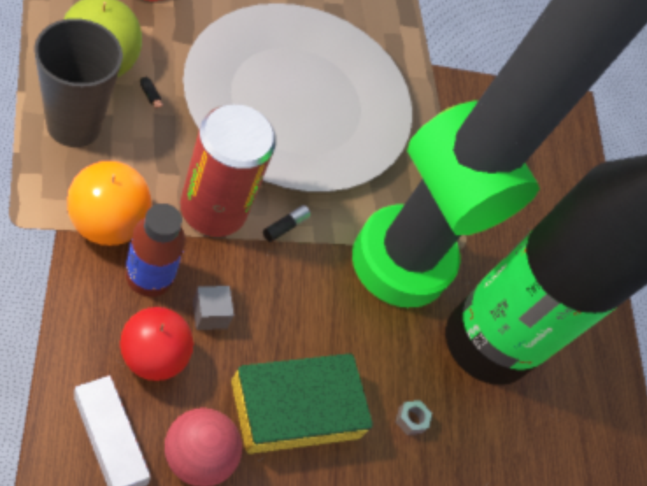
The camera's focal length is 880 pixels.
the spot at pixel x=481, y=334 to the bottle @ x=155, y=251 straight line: 11.6 inches.
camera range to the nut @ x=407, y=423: 30.6 inches.
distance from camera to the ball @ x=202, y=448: 26.1 inches.
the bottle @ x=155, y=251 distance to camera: 28.3 inches.
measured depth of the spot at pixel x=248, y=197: 30.8 inches.
